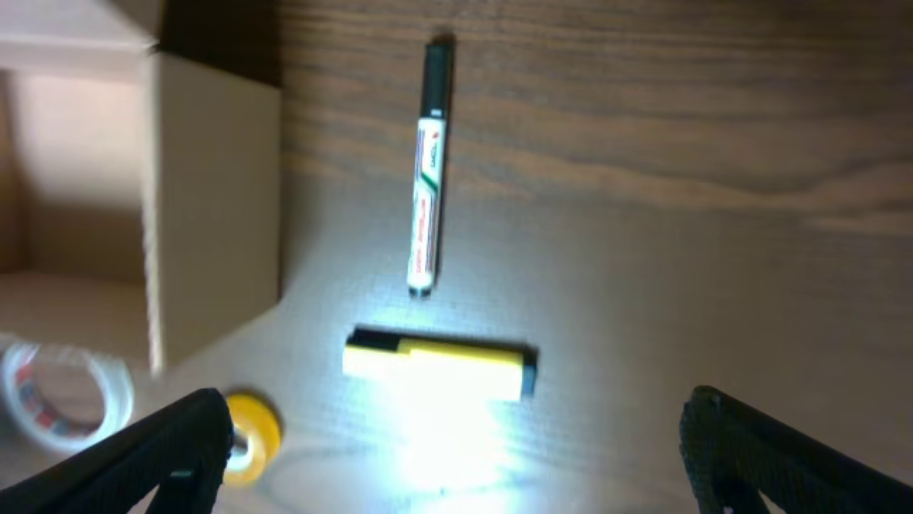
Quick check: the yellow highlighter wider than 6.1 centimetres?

no

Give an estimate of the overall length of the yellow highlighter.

11.6 centimetres

